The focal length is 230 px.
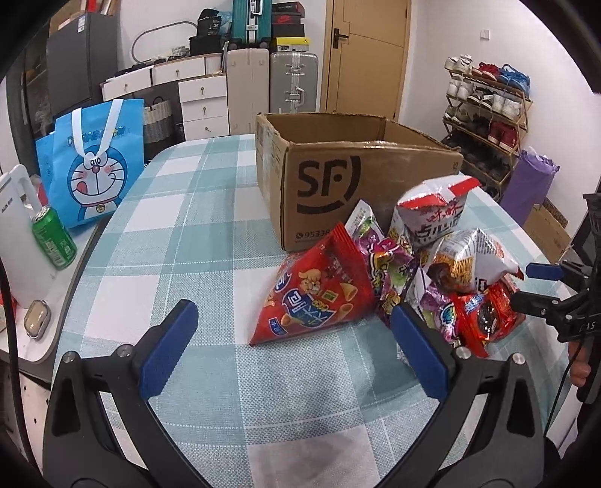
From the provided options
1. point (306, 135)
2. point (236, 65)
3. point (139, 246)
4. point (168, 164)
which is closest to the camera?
point (139, 246)

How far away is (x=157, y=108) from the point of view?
4.330ft

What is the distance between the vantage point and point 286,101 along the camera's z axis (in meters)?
1.519

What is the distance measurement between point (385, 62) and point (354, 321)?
2707mm

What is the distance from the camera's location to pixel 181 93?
51.06 inches

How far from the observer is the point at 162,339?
0.229ft

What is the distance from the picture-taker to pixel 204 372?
13.6 centimetres

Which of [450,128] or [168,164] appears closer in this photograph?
[168,164]

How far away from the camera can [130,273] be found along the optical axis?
19.8 cm

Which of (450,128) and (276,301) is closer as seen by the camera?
(276,301)

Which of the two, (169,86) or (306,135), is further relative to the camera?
(169,86)

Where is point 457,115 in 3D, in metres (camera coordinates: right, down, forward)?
(1.268, -0.930, 1.273)

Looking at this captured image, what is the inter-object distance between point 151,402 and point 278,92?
179.4 centimetres

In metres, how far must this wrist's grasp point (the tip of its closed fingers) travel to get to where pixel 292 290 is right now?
0.011

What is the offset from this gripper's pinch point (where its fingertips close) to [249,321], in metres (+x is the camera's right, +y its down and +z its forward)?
(-0.035, 0.033, 0.042)

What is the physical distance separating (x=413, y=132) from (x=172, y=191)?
1.187 feet

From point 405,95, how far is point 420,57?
544 mm

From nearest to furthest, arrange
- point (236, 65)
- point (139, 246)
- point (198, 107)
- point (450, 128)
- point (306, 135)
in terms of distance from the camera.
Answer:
point (139, 246) < point (306, 135) < point (236, 65) < point (198, 107) < point (450, 128)

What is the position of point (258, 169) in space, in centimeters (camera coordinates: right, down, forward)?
(-4.7, -8.9, 30.0)

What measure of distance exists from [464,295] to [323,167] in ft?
0.522

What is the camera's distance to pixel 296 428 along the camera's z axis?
0.110 metres

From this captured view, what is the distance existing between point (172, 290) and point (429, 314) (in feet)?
0.696

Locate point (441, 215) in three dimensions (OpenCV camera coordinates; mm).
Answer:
(120, -16, 160)

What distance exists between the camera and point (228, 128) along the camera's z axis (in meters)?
1.601

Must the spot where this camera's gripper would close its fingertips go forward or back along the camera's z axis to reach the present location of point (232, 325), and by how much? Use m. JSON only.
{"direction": "forward", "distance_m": 0.038}

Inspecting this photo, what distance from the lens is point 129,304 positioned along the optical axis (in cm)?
17.0

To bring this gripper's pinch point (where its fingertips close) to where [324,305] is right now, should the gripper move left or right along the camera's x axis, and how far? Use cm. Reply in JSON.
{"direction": "right", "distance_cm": 2.0}
